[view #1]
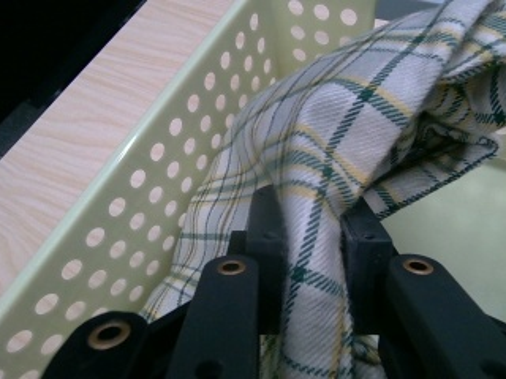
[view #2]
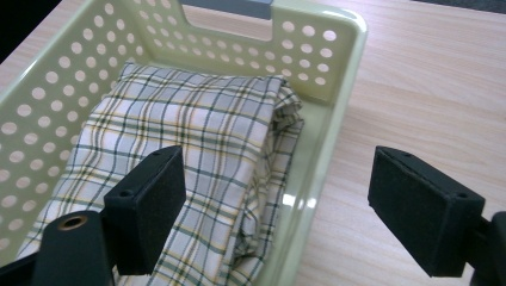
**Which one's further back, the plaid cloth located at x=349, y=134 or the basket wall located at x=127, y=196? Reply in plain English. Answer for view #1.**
From the camera's viewpoint, the farther of the plaid cloth located at x=349, y=134 and the basket wall located at x=127, y=196 is the basket wall.

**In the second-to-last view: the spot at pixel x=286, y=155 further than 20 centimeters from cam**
no

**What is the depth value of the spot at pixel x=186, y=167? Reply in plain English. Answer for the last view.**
The range from the camera to the spot at pixel x=186, y=167 is 19 centimeters.

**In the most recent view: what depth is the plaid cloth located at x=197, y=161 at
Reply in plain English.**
The distance from the camera to the plaid cloth located at x=197, y=161 comes out to 18 centimeters.

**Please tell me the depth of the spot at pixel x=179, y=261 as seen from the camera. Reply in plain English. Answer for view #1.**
Looking through the camera, the spot at pixel x=179, y=261 is about 18 centimeters away.

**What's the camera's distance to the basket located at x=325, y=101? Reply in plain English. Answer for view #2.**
In camera coordinates, the basket located at x=325, y=101 has a depth of 23 centimeters.

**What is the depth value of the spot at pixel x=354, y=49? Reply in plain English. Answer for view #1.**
In camera coordinates, the spot at pixel x=354, y=49 has a depth of 9 centimeters.

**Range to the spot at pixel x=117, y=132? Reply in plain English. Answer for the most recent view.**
The spot at pixel x=117, y=132 has a depth from the camera of 19 centimeters.

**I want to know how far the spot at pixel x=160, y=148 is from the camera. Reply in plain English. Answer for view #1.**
Measured from the camera, the spot at pixel x=160, y=148 is 16 centimeters away.

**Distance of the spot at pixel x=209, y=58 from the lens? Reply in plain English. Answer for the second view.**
The spot at pixel x=209, y=58 sits 25 centimeters from the camera.

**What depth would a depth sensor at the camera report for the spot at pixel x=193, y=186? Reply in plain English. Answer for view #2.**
Judging by eye, the spot at pixel x=193, y=186 is 18 centimeters from the camera.

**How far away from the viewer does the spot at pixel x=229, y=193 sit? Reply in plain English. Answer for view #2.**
The camera is separated from the spot at pixel x=229, y=193 by 16 centimeters.

